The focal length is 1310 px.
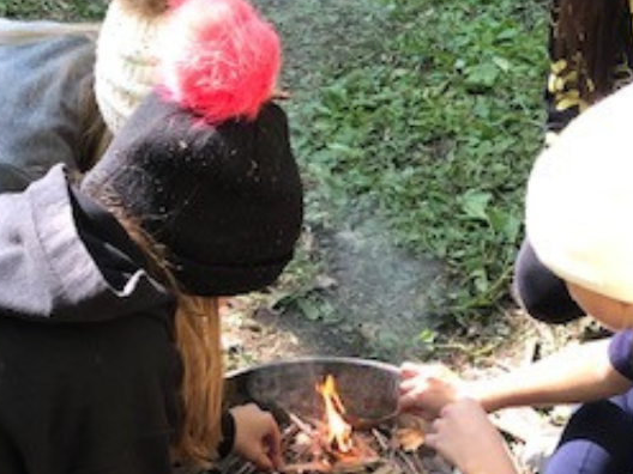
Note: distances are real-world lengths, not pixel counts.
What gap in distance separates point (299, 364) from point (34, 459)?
3.76ft

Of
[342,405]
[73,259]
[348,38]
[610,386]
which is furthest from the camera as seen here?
[348,38]

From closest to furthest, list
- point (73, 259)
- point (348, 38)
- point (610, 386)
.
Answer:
point (73, 259) → point (610, 386) → point (348, 38)

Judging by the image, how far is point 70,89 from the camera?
2.53 m

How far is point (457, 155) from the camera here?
4.13 meters

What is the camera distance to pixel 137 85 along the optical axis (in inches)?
89.8

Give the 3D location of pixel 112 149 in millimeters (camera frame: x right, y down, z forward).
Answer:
(-294, -127, 1892)

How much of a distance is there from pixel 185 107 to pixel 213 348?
1.32 feet

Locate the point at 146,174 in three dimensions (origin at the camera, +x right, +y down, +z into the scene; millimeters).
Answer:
(-234, -87, 1817)

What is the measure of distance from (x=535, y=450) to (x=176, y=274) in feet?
4.08

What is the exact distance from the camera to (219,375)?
2.08 metres

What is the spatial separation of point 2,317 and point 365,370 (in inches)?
49.5

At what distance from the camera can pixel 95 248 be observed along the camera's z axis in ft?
5.71

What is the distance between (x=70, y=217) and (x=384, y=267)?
1.98 meters

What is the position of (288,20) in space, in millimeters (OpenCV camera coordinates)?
(-111, -852, 5126)

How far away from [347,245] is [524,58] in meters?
1.32

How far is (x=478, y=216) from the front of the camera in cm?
379

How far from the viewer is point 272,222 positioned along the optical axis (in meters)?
1.89

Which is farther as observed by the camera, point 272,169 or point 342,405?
point 342,405

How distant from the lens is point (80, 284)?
1.68 metres

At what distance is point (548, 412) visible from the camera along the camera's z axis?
3063mm

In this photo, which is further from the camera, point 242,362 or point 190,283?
point 242,362

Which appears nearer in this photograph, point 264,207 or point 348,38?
point 264,207
